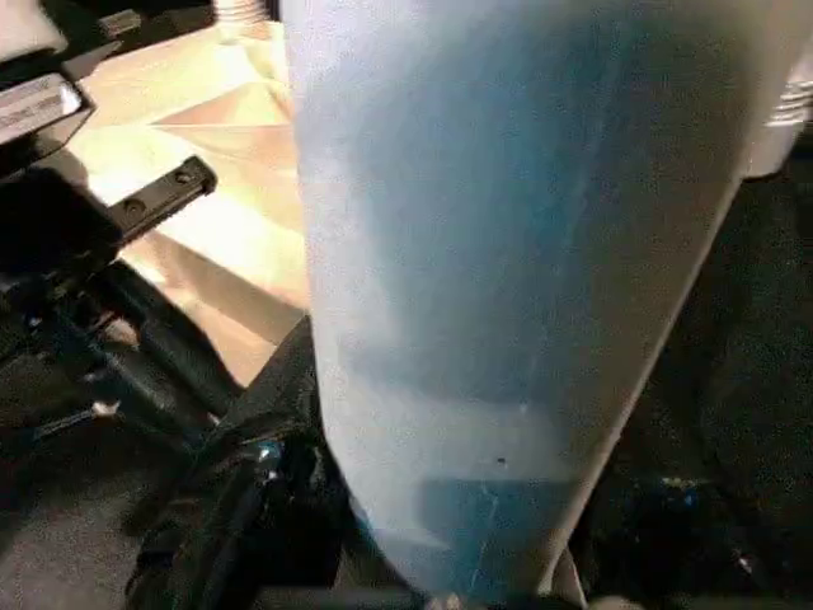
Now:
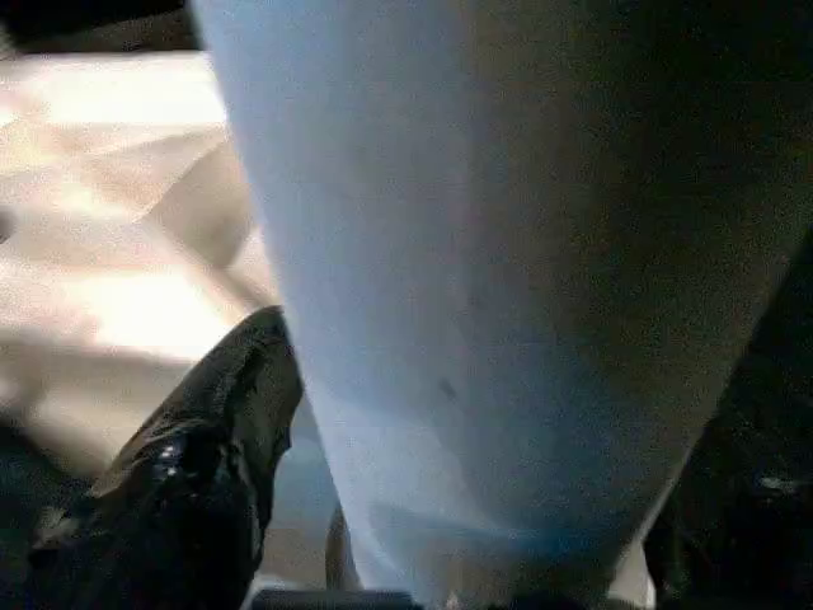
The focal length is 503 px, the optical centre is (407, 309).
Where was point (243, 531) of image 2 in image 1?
on the gripper
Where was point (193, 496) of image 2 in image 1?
on the gripper
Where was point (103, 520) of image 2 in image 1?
on the gripper
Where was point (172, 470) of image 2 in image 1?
on the gripper
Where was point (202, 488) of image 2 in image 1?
on the gripper
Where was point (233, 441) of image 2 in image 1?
on the gripper
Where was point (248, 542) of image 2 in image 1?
on the gripper
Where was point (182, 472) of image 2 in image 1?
on the gripper
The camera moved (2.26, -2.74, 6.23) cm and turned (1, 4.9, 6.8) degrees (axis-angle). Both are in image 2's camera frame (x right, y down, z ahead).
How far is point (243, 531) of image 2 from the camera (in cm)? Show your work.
Same point in image 1: it moves with the camera, so can't triangulate
Depth ~ 6.7 cm
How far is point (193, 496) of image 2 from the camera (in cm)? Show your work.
Same point in image 1: it moves with the camera, so can't triangulate
Depth ~ 6.2 cm
